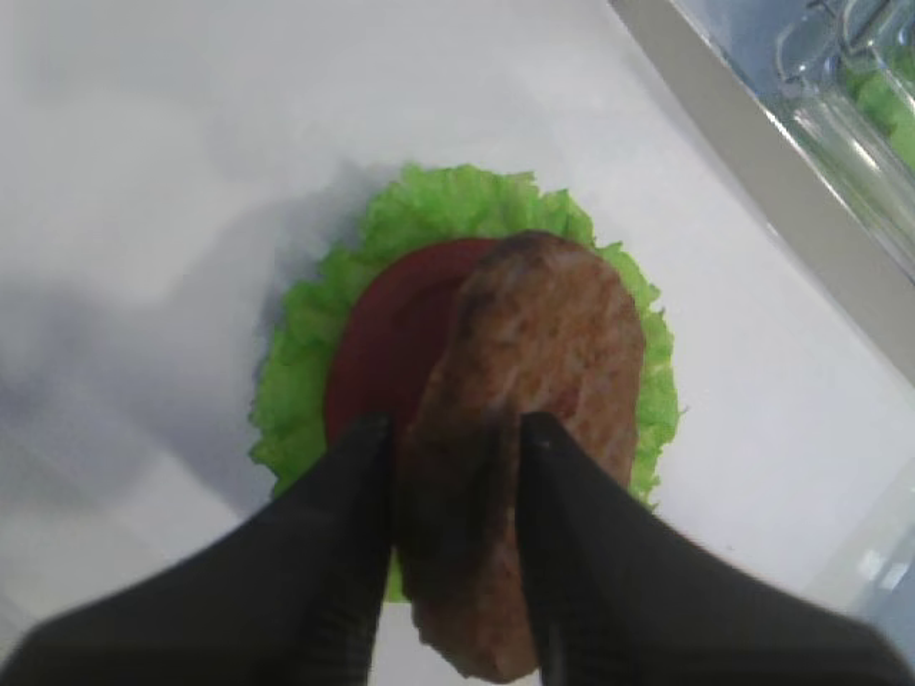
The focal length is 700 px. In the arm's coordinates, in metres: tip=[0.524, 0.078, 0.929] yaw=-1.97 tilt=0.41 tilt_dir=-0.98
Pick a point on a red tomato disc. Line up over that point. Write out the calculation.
Red tomato disc: at (388, 350)
Going straight down, the gripper lands at: (460, 514)
Error right in the picture ≈ -0.006 m
Error up in the picture ≈ 0.025 m
Picture right, in the arm's axes = (cos(yaw), sin(yaw)) = (cos(-1.97), sin(-1.97)) = (-0.389, -0.921)
Picture up, in the arm's axes = (-sin(yaw), cos(yaw)) = (0.921, -0.389)
Move = error right × picture right + error up × picture up = -0.006 × (-0.389, -0.921) + 0.025 × (0.921, -0.389) = (0.025, -0.004) m
New position = tip + move = (0.524, 0.078) + (0.025, -0.004) = (0.549, 0.074) m
Length of the move = √(0.025² + (-0.004)²) = 0.025 m
Lined up already (within 0.02 m)? 0.025 ≥ 0.02, so no
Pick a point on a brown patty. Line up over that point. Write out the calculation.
Brown patty: at (543, 359)
Going straight down, the gripper lands at: (460, 514)
Error right in the picture ≈ 0.016 m
Error up in the picture ≈ 0.026 m
Picture right, in the arm's axes = (cos(yaw), sin(yaw)) = (cos(-1.97), sin(-1.97)) = (-0.389, -0.921)
Picture up, in the arm's axes = (-sin(yaw), cos(yaw)) = (0.921, -0.389)
Move = error right × picture right + error up × picture up = 0.016 × (-0.389, -0.921) + 0.026 × (0.921, -0.389) = (0.018, -0.025) m
New position = tip + move = (0.524, 0.078) + (0.018, -0.025) = (0.542, 0.053) m
Length of the move = √(0.018² + (-0.025)²) = 0.031 m
Lined up already (within 0.02 m)? 0.031 ≥ 0.02, so no
